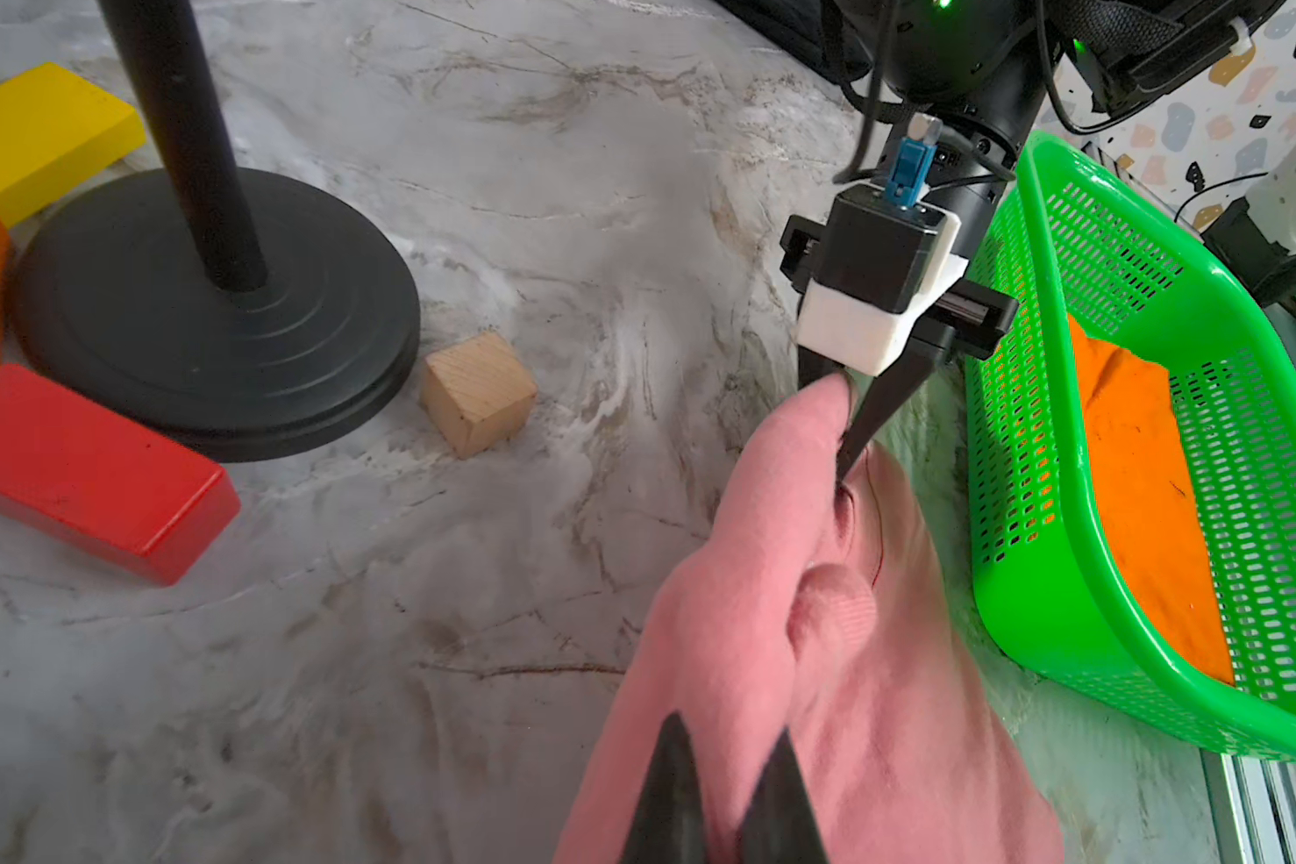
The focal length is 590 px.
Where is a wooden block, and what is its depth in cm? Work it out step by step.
Location: (475, 384)
Endpoints: (430, 415), (525, 369)
Size in the image = √((525 - 430)² + (415 - 369)²) = 106 px
Actual size ≈ 3.8 cm
Depth = focal length · actual size / size in the image = 590 · 3.8 / 106 = 21.2 cm
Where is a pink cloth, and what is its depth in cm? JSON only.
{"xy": [891, 743], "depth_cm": 24.6}
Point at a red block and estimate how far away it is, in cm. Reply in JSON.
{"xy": [37, 465], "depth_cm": 14.8}
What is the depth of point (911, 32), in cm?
19.0
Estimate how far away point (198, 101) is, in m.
0.139
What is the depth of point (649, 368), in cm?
28.6
